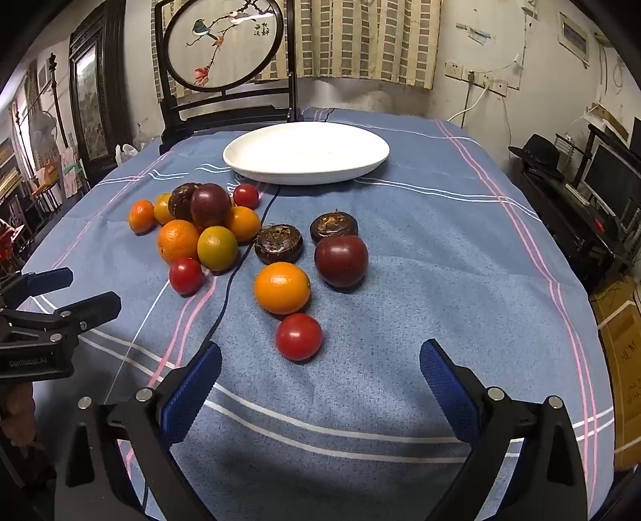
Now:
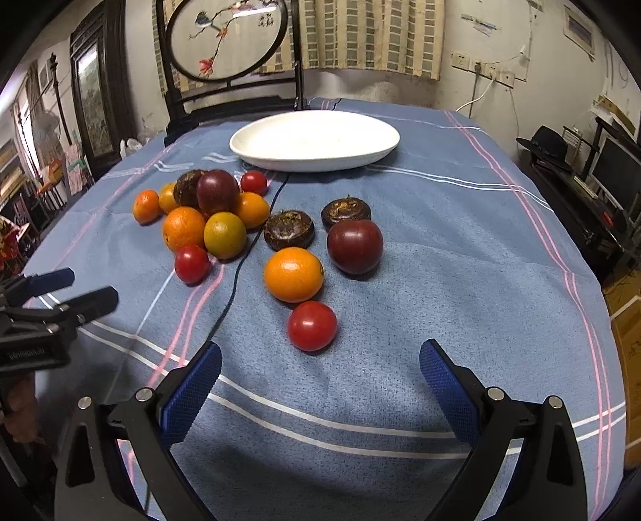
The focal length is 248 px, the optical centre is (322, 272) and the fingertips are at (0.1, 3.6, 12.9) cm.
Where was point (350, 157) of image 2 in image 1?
[340, 170]
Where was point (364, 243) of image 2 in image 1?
[349, 258]
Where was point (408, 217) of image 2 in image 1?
[395, 230]
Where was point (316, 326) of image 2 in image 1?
[302, 337]
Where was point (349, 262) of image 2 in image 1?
[335, 276]
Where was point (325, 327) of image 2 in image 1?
[310, 338]
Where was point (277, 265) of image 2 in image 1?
[267, 278]
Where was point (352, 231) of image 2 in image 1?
[338, 246]
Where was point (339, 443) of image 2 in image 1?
[324, 447]
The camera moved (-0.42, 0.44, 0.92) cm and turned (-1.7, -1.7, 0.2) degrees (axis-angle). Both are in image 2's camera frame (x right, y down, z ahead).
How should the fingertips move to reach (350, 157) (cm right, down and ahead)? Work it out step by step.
Same point in image 1: (340, 170)
Lens distortion: small
Corrected for the turn = (340, 170) rotated by (1.7, 1.7, -0.2) degrees = (347, 161)
Shift in y = 161 - 157 = 4 px, too small to triangulate
Depth ≈ 25.5 cm
Right of the camera ≈ 3.2 cm
Down from the camera ≈ -13.0 cm
Offset = (right, down, depth) - fingertips = (3.2, -13.0, 25.5) - (0.1, 3.6, 12.9) = (3.1, -16.6, 12.6) cm
Would closing now pinch that exact spot? no
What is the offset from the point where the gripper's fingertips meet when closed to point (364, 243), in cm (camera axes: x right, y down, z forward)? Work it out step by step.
Same point in image 1: (349, 258)
Lens distortion: small
Corrected for the turn = (349, 258) rotated by (1.7, 1.7, -0.2) degrees = (356, 250)
Shift in x = 356 - 364 = -8 px, too small to triangulate
Depth ≈ 16.5 cm
Right of the camera = (x - centre x) × depth / focal length = (364 - 322) × 16.5 / 248 = 2.8 cm
Down from the camera = (y - centre y) × depth / focal length = (243 - 272) × 16.5 / 248 = -1.9 cm
Offset = (right, down, depth) - fingertips = (2.8, -1.9, 16.5) - (0.1, 3.6, 12.9) = (2.7, -5.5, 3.6) cm
Would closing now pinch that exact spot? no
